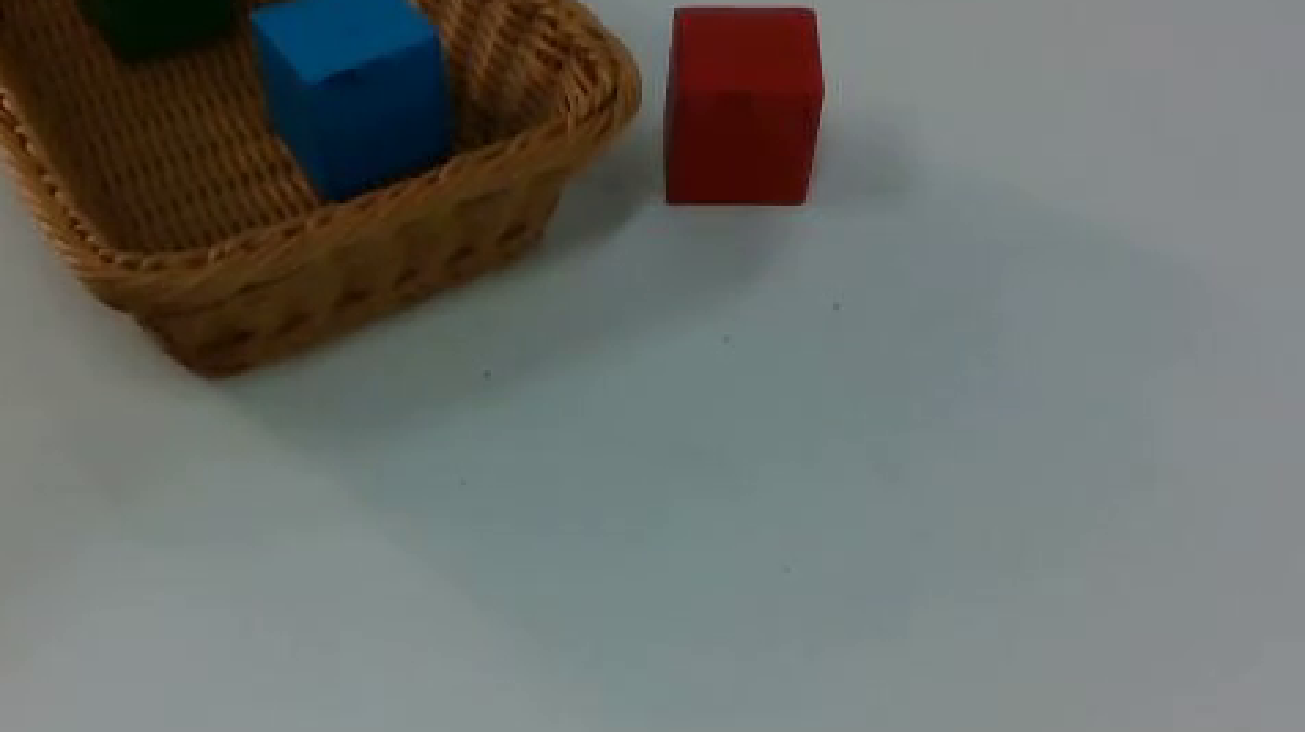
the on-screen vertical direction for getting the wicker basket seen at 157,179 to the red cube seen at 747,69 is up
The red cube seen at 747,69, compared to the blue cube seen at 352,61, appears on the right side in the image.
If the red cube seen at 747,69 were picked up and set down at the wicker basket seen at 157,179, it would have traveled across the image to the left.
